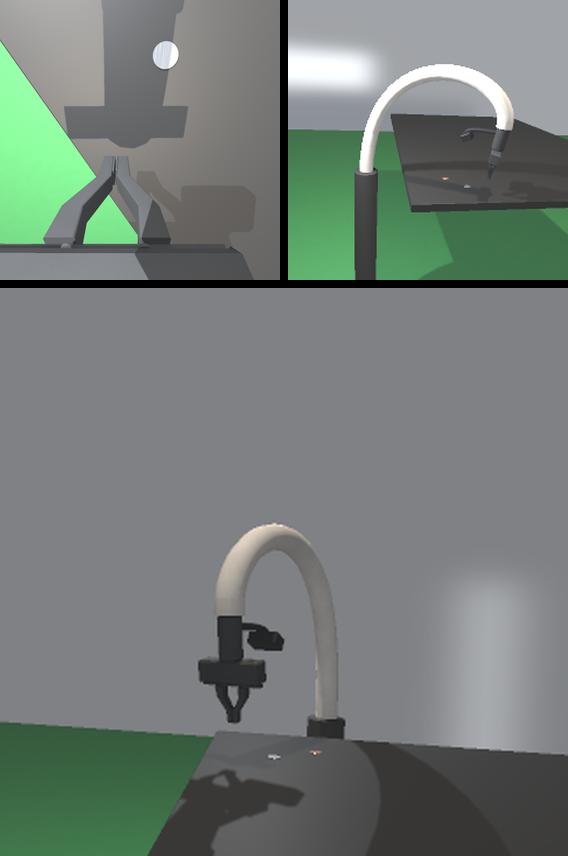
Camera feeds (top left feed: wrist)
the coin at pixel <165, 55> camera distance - 0.177 metres
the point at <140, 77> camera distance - 0.185 metres
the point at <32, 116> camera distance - 1.057 metres
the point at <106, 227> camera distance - 1.478 metres
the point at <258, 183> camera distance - 0.256 metres
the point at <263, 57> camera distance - 0.187 metres
